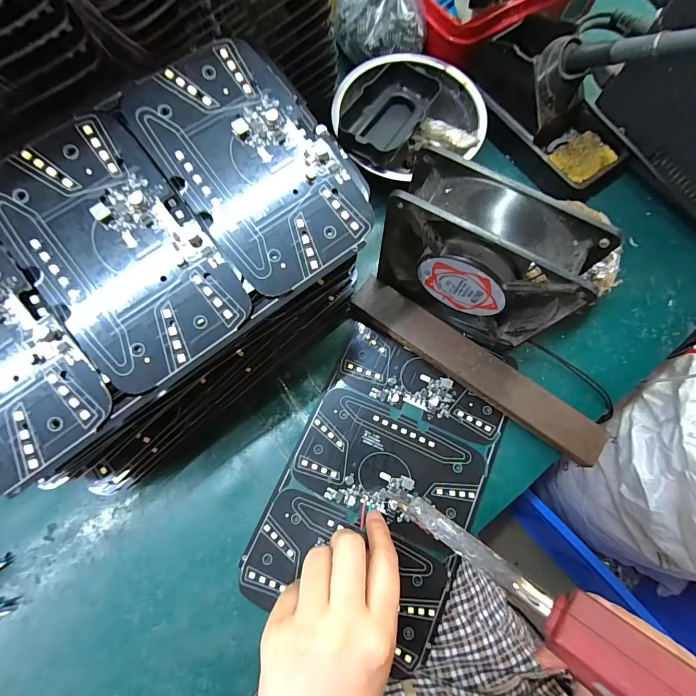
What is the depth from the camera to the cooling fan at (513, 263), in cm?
24.4
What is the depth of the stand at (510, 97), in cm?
31.6
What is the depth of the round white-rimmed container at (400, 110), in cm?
31.8
